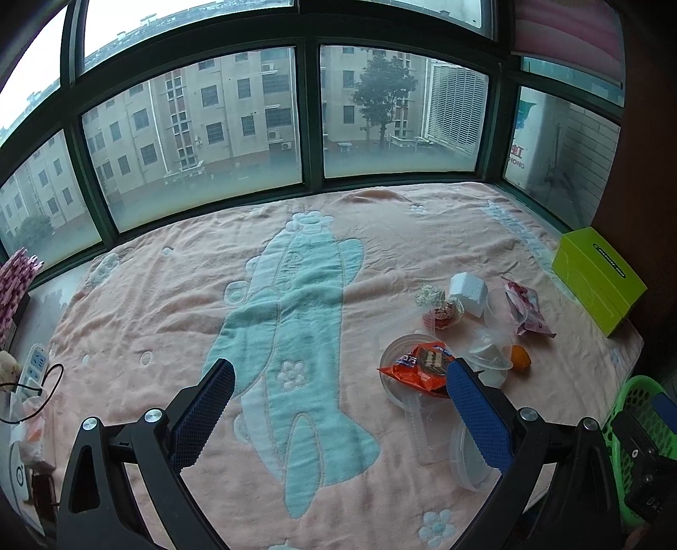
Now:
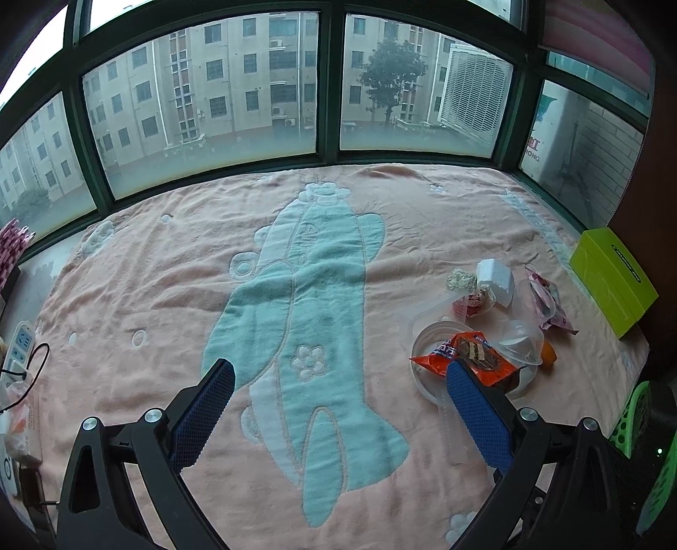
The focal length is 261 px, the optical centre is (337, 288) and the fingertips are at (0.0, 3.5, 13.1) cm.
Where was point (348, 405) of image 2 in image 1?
[324, 411]
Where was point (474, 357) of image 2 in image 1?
[431, 364]
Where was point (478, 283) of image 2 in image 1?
[448, 296]
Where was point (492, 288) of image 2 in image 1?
[461, 300]
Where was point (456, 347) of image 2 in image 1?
[417, 357]
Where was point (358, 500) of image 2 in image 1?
[333, 495]
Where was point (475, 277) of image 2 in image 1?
[442, 292]
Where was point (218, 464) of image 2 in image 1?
[213, 462]
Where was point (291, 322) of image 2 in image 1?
[276, 341]
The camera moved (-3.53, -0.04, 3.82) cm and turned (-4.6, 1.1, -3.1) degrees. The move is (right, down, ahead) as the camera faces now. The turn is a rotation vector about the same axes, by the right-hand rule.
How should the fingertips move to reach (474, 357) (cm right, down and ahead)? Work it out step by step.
Same point in image 1: (431, 364)
Lens distortion: too large to triangulate
Estimated depth ≈ 18.6 cm
Right of the camera ≈ 11.1 cm
Down from the camera ≈ 5.6 cm
Offset = (right, down, depth) - fingertips = (11.1, 5.6, 18.6) - (0.0, 3.5, 13.1) = (11.1, 2.1, 5.5) cm
Between the fingers? no
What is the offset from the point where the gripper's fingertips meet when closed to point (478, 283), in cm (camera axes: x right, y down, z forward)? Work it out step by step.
Same point in image 1: (448, 296)
Lens distortion: too large to triangulate
Estimated depth ≈ 31.1 cm
Right of the camera ≈ 18.7 cm
Down from the camera ≈ -0.6 cm
Offset = (right, down, depth) - fingertips = (18.7, -0.6, 31.1) - (0.0, 3.5, 13.1) = (18.7, -4.1, 18.0) cm
Between the fingers? no
